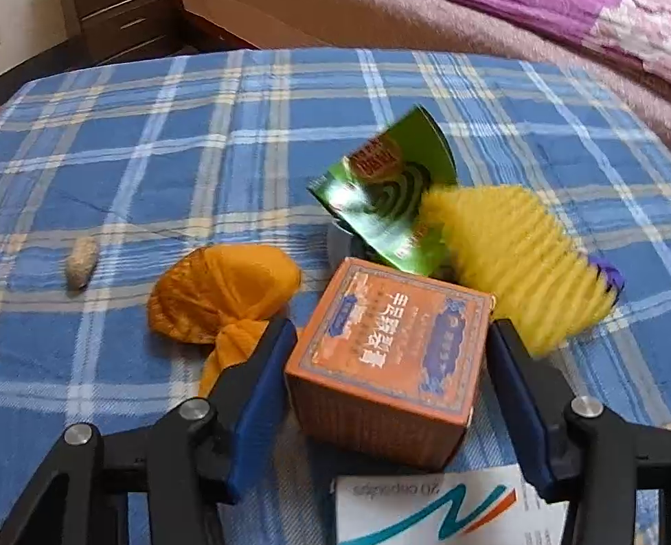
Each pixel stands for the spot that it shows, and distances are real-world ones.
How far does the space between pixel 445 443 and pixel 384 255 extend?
0.083m

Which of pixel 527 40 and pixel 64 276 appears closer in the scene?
pixel 64 276

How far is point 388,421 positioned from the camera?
0.340 ft

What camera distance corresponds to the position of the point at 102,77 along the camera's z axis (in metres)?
0.285

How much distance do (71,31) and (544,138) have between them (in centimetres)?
172.1

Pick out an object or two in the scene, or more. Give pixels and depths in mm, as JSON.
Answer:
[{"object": "orange wrapper", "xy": [223, 297], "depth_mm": 149}, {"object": "green packet", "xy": [391, 191], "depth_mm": 182}, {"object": "blue checked table", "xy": [127, 149], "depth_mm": 231}, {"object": "orange box", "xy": [395, 352], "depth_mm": 106}, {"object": "white medicine box", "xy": [446, 541], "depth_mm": 104}]

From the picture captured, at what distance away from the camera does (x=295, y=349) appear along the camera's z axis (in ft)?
0.355

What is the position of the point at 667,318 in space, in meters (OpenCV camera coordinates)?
(0.170, 0.030, 0.169)

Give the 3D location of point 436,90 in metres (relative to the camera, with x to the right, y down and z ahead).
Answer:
(0.072, -0.133, 0.284)

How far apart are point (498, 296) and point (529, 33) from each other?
2.356 ft

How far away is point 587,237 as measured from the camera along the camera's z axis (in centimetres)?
20.2

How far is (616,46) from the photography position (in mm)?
537

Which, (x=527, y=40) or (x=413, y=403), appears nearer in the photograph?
(x=413, y=403)

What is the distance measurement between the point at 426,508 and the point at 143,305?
13.6 centimetres

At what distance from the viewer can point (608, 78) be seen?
21.63 inches

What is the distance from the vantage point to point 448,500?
0.367ft

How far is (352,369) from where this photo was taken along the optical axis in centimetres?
10.4

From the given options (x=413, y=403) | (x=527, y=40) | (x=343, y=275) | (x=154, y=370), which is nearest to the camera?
(x=413, y=403)
